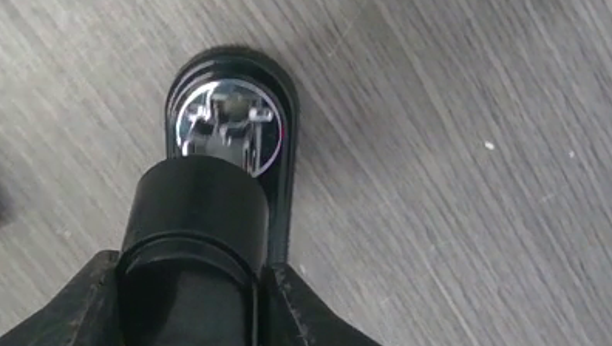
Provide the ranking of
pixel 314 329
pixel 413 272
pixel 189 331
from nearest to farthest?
pixel 314 329 → pixel 189 331 → pixel 413 272

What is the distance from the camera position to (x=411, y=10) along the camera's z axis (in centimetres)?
17.8

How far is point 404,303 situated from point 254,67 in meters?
0.088

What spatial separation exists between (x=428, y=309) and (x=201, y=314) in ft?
0.348

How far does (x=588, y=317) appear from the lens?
0.211 meters

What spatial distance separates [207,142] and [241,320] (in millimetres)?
60

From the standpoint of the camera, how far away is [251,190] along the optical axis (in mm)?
132

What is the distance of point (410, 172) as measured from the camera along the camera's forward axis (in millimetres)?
195

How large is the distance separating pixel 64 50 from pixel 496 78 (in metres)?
0.118

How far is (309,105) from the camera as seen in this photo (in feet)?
0.616

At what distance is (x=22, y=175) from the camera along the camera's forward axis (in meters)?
0.196

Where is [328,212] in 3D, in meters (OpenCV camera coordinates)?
(0.006, 0.012, 0.200)

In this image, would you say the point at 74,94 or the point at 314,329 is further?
the point at 74,94

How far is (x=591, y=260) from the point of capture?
204 millimetres

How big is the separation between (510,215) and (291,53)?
78 millimetres

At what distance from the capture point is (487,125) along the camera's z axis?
0.623ft

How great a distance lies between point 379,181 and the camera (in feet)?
0.643

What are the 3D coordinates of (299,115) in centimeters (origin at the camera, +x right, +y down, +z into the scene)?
(-0.2, -1.6, 18.5)

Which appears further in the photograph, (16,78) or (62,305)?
(16,78)

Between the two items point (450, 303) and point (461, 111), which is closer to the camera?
point (461, 111)

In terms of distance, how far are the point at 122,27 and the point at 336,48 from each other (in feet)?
0.191

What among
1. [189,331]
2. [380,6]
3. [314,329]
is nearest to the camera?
[314,329]

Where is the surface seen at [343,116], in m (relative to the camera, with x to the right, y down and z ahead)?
(0.010, -0.015, 0.189)
